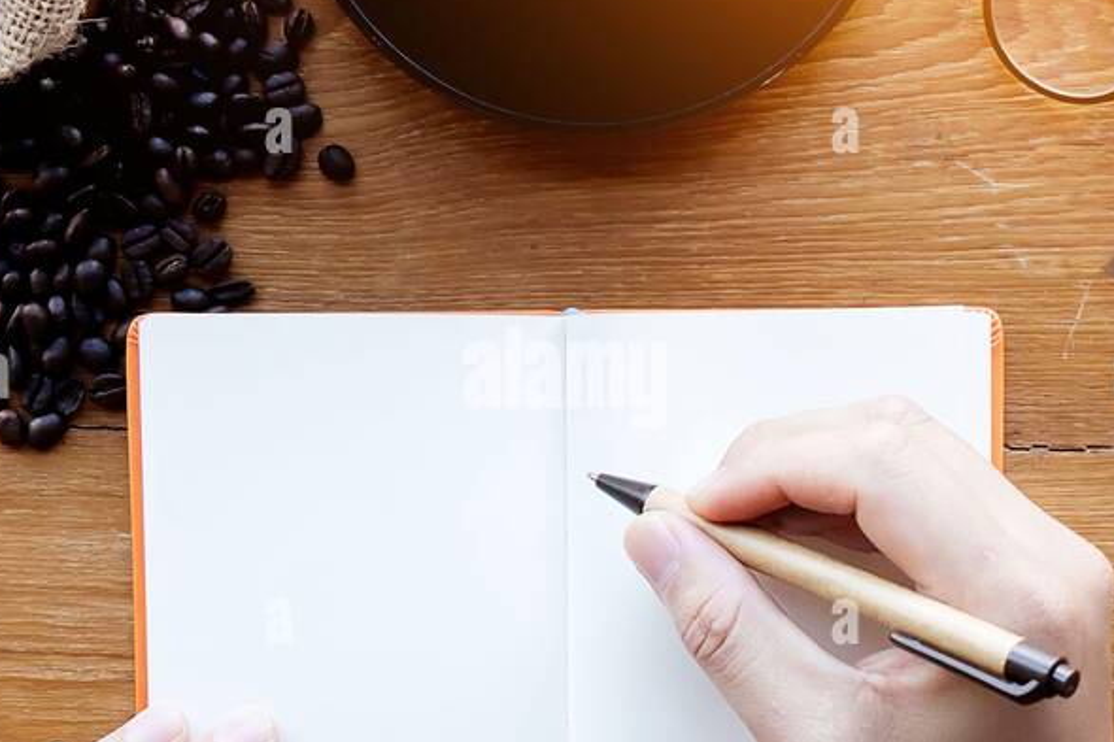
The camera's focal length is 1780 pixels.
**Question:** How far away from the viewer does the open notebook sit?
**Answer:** 50.5 centimetres

